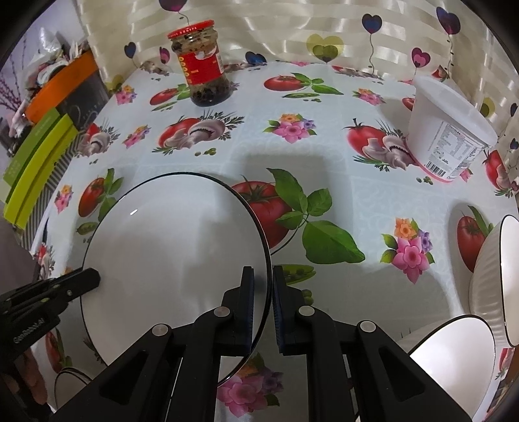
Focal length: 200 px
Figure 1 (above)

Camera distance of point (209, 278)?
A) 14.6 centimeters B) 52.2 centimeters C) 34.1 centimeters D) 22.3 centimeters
A

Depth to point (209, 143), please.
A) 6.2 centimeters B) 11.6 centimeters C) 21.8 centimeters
C

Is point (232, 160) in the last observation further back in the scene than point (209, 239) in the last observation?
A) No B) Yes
B

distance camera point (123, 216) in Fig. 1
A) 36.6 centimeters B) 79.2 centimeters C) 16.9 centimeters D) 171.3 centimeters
C

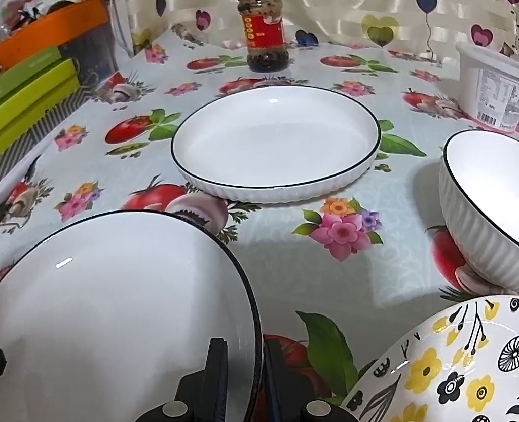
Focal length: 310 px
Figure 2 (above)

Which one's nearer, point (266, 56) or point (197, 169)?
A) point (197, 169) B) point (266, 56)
A

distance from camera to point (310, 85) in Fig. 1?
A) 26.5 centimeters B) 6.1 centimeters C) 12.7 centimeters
A

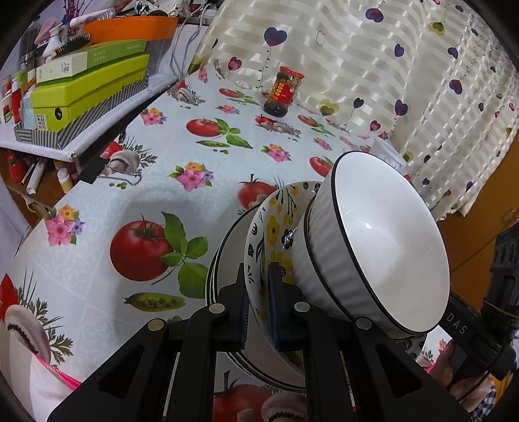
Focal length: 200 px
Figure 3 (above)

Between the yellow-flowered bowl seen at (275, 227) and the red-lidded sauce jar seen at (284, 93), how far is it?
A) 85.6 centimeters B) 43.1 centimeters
B

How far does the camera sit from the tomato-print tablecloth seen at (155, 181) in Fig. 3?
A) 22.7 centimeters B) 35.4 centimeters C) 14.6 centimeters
A

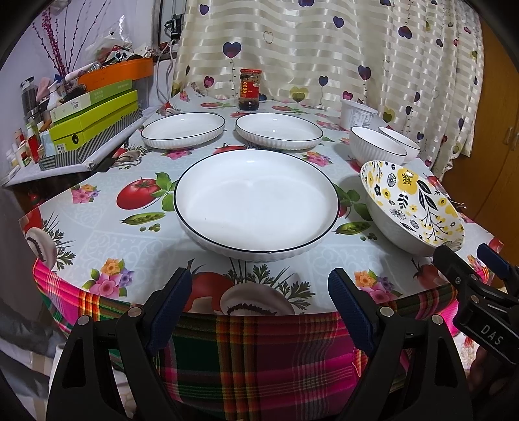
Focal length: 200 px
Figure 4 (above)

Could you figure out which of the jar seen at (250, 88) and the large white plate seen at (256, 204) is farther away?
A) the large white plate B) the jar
B

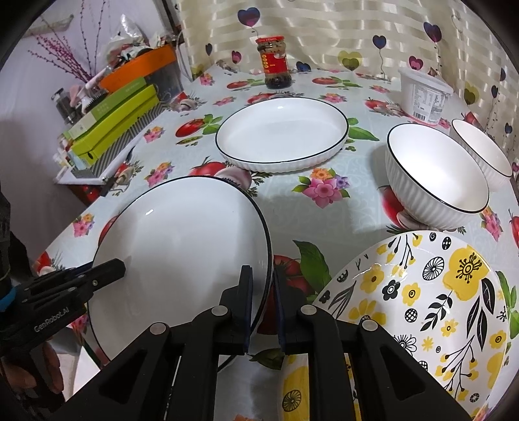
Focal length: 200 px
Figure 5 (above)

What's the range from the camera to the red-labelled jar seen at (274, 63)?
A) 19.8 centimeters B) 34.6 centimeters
B

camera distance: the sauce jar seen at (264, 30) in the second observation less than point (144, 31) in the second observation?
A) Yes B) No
A

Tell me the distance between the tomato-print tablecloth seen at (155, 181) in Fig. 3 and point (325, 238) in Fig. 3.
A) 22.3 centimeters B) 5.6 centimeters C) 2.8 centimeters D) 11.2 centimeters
A

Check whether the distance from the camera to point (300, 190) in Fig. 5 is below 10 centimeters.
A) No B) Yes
A

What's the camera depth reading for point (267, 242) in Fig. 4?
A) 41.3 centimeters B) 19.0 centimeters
B

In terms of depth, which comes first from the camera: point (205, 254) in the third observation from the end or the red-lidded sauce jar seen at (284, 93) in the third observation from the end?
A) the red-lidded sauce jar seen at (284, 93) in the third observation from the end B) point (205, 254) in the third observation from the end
B

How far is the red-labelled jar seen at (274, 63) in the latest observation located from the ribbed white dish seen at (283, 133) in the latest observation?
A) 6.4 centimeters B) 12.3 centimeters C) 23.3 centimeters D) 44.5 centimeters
C

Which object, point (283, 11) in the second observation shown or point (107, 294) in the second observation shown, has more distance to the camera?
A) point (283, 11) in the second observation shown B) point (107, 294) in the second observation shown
A

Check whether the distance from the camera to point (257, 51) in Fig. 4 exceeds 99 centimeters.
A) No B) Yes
A

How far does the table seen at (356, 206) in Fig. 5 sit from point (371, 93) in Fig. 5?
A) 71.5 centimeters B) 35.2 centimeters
B

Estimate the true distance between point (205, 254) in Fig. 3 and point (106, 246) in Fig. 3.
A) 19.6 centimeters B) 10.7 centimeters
B

